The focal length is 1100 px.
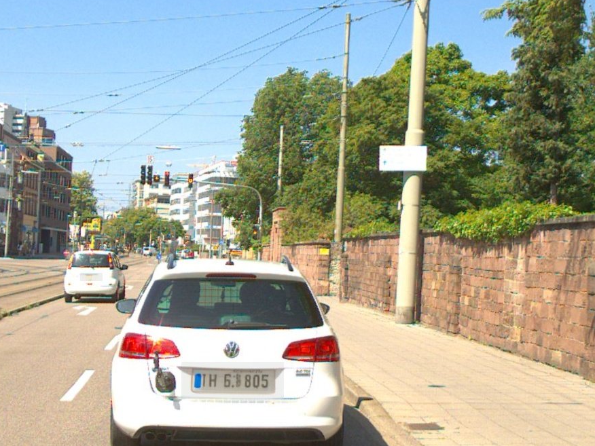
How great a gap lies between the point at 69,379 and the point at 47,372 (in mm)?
883

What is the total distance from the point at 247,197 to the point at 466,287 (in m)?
57.1

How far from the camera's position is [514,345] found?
17.0 metres

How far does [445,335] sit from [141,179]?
46.3m

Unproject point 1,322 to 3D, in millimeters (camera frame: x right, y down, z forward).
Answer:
(-6001, 1913, 21839)

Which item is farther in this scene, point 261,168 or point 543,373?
point 261,168

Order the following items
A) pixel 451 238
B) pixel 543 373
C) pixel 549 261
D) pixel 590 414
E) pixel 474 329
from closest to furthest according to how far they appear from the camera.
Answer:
pixel 590 414
pixel 543 373
pixel 549 261
pixel 474 329
pixel 451 238

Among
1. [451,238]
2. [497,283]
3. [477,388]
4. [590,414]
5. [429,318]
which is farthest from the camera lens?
[429,318]

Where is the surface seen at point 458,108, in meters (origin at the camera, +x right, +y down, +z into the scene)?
(9.74, -6.65, 67.65)

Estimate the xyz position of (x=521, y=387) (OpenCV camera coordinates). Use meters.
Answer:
(2.44, 1.72, 12.16)

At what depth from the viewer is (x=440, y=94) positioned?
6737 cm

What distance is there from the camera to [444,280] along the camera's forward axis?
72.0ft

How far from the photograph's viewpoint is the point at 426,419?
399 inches

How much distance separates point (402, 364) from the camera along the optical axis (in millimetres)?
14208

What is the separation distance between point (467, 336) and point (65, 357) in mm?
7308

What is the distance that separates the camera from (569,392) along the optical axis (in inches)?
466

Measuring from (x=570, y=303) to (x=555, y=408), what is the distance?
4061mm

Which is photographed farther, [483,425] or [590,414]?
[590,414]

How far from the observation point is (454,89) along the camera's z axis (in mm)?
67583

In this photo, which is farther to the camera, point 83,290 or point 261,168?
point 261,168

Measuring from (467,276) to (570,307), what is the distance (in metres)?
5.94

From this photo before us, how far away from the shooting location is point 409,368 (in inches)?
545

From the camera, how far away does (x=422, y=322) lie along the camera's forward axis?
22871 millimetres
